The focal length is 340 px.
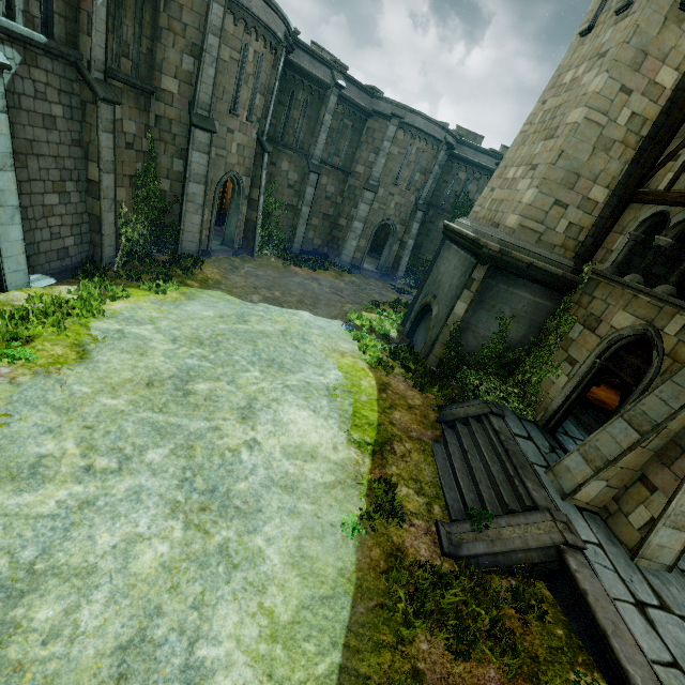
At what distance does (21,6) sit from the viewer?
7621mm

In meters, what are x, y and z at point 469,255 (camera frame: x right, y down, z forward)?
(4.22, -2.90, 11.38)

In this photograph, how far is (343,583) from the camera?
213 inches

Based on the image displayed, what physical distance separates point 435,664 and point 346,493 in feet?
9.33

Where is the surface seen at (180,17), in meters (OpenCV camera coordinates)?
(-5.66, -11.33, 11.95)

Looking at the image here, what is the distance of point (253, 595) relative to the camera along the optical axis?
4.84 meters

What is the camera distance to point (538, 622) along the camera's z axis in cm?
564

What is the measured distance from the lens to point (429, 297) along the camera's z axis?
13875 millimetres

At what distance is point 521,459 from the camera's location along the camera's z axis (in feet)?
26.8

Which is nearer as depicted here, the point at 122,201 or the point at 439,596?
the point at 439,596

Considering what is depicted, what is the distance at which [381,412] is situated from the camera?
9352mm

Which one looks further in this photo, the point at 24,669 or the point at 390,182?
the point at 390,182

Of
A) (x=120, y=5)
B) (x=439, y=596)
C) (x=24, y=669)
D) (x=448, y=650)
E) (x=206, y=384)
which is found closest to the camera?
(x=24, y=669)

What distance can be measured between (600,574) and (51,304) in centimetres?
1253

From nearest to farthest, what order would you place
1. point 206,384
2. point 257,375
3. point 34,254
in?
1. point 206,384
2. point 257,375
3. point 34,254

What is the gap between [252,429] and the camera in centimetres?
728

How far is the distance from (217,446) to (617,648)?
6.96 metres

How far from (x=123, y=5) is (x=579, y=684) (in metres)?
18.6

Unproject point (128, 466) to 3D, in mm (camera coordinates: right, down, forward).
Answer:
(-3568, 2066, 5723)

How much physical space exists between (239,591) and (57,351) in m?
5.98

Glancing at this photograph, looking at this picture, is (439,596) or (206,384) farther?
(206,384)

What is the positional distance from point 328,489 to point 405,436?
2909 mm

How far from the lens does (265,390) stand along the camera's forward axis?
836cm
